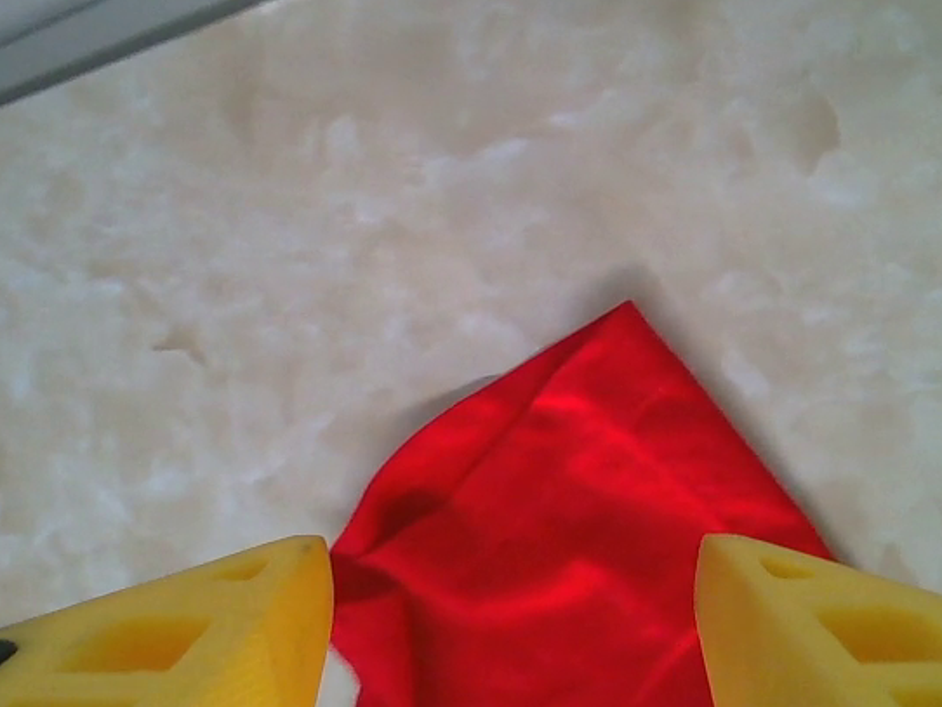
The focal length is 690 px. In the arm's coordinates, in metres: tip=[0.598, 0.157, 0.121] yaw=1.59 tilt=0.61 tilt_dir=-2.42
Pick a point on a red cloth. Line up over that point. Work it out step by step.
Red cloth: at (515, 556)
Spot straight below the gripper: (659, 445)
Gap right in the image ≈ -0.042 m
Gap up in the image ≈ -0.035 m
Image right, in the arm's axes = (cos(yaw), sin(yaw)) = (cos(1.59), sin(1.59)) = (-0.019, 1.000)
Image up, in the arm's axes = (-sin(yaw), cos(yaw)) = (-1.000, -0.019)
Move = gap right · image right + gap up · image up = -0.042 · (-0.019, 1.000) + (-0.035) · (-1.000, -0.019) = (0.036, -0.041) m
Target = tip + move = (0.598, 0.157) + (0.036, -0.041) = (0.634, 0.116) m
Length of the move = √(0.036² + (-0.041)²) = 0.055 m
Lined up to begin with (within 0.02 m)? 0.055 ≥ 0.02, so no
